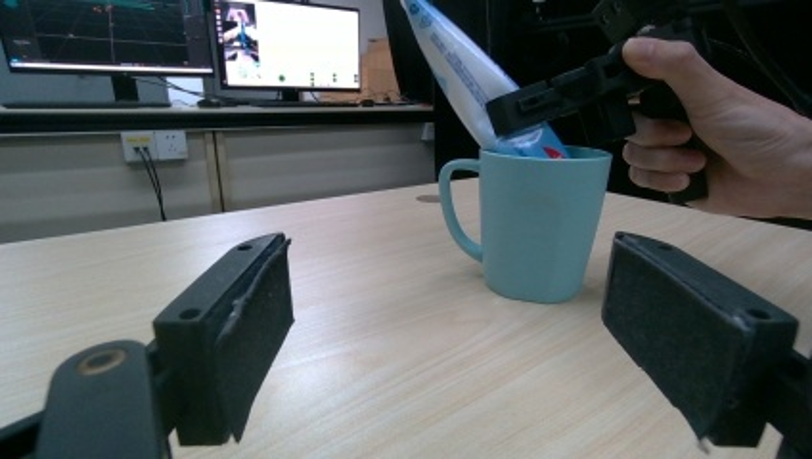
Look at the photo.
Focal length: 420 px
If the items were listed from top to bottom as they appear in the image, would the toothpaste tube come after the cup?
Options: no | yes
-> no
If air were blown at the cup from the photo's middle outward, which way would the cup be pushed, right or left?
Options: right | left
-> right
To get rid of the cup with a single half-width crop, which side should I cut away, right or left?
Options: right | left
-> right
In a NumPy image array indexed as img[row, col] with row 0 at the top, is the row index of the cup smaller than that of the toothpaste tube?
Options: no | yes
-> no
